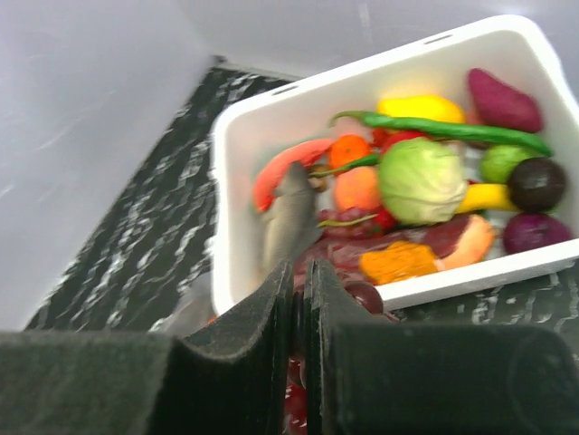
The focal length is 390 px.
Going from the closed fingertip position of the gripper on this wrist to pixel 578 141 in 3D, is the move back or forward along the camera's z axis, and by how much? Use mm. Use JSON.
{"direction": "forward", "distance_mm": 226}

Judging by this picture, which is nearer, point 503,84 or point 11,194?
point 503,84

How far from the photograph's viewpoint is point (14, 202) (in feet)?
2.248

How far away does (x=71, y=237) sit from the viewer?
76.7cm

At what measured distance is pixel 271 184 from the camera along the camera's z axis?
22.06 inches

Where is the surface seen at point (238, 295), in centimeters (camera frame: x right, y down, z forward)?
(-5.6, 8.7, 44.1)

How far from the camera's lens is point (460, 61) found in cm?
48.4

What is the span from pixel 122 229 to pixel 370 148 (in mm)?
471

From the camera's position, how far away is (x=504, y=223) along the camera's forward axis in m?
0.465

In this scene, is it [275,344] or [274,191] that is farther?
[274,191]

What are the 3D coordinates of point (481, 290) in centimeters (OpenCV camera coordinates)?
(23.9, 9.0, 46.6)

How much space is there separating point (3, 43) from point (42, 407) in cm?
74.1

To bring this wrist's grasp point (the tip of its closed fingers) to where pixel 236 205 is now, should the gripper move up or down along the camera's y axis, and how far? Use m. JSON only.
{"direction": "up", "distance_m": 0.034}

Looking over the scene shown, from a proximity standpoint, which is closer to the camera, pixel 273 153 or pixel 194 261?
pixel 273 153

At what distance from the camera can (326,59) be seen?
2.288 feet

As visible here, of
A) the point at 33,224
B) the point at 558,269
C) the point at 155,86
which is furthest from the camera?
the point at 155,86

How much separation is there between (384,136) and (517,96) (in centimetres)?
17.5

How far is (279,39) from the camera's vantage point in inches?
28.42

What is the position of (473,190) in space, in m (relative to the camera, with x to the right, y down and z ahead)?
(0.225, -0.033, 0.462)

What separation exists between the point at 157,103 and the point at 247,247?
474 millimetres

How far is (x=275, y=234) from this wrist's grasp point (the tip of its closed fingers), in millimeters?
348

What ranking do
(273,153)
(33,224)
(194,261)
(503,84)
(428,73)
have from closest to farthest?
(503,84), (428,73), (273,153), (194,261), (33,224)

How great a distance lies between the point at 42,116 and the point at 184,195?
0.252 metres

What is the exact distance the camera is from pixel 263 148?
0.596 meters

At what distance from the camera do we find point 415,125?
0.490m

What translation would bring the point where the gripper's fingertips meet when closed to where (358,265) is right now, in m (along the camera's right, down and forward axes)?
(0.075, 0.036, 0.294)

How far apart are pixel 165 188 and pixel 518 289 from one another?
0.604 m
